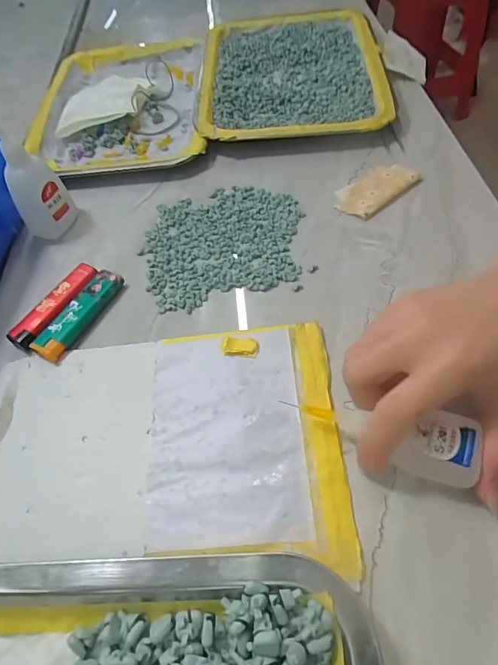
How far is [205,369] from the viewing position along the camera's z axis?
278 mm

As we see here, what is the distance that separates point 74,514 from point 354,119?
15.65 inches

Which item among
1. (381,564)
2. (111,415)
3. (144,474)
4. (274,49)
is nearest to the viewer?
(381,564)

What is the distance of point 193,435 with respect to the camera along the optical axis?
0.255 meters

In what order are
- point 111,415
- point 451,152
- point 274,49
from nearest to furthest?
point 111,415
point 451,152
point 274,49

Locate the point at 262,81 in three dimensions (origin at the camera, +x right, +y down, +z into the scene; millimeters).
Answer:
(15, -290, 499)

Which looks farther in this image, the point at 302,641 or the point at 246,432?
the point at 246,432

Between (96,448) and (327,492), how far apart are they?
5.34 inches

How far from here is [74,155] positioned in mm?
444

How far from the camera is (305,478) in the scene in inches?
9.28

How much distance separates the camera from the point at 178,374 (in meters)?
0.279

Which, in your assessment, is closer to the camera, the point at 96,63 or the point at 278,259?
the point at 278,259

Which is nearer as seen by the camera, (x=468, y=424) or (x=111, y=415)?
(x=468, y=424)

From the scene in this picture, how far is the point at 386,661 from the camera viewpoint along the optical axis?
0.628 ft

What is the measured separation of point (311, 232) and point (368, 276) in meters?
0.063

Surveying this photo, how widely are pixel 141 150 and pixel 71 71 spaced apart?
8.12 inches

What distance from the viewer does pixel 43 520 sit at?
0.239 meters

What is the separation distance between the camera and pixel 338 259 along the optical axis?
329 mm

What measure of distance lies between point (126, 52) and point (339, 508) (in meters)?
0.597

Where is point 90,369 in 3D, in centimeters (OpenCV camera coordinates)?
(-10.7, 2.5, 29.1)

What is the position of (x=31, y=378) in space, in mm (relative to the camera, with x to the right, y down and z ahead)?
(-147, 31, 293)

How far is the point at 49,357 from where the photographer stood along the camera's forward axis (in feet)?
0.973

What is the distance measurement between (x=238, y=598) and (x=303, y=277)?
208 millimetres
